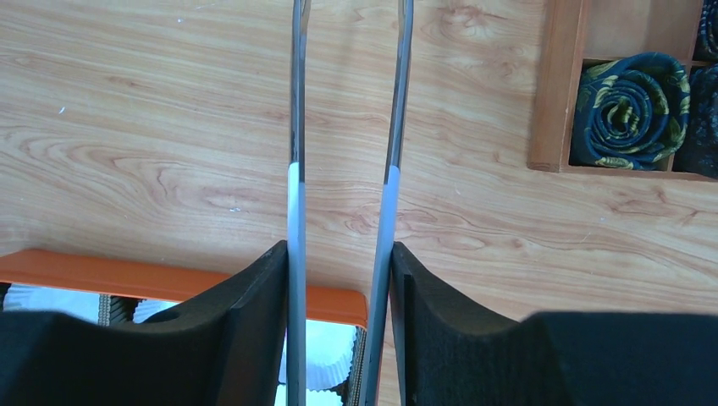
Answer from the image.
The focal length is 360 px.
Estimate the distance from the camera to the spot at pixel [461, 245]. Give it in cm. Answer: 33.6 cm
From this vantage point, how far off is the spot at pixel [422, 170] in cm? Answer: 32.5 cm
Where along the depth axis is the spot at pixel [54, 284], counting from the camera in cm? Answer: 26.6 cm
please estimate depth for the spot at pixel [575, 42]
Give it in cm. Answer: 26.9 cm
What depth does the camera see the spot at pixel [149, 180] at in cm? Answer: 31.6 cm
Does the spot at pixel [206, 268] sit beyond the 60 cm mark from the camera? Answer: No
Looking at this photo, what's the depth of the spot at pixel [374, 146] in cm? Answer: 32.0 cm
